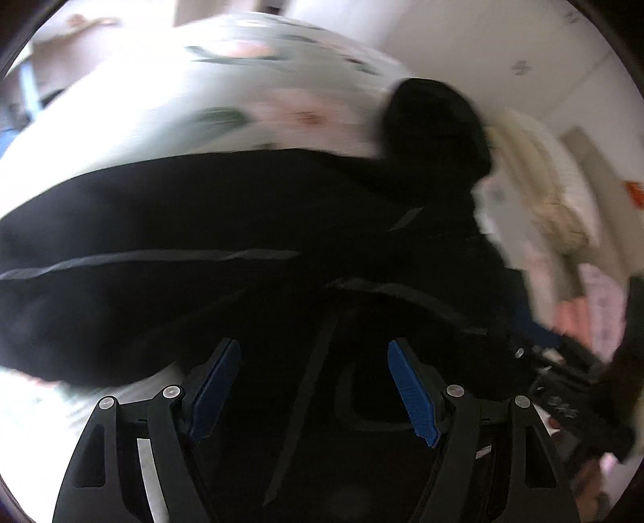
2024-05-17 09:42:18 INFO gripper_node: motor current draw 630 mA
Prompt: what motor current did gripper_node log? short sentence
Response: The logged motor current was 630 mA.

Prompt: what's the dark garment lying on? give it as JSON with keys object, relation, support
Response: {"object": "dark garment", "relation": "on", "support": "floral bedding"}

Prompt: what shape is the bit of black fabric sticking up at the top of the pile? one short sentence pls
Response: It's a rounded, knob-like lump.

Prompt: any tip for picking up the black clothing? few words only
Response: Pinch a fold, lift slowly

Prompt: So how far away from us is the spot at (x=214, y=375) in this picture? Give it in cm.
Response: 8.4 cm

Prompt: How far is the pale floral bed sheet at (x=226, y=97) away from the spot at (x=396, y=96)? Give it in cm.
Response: 26.8 cm

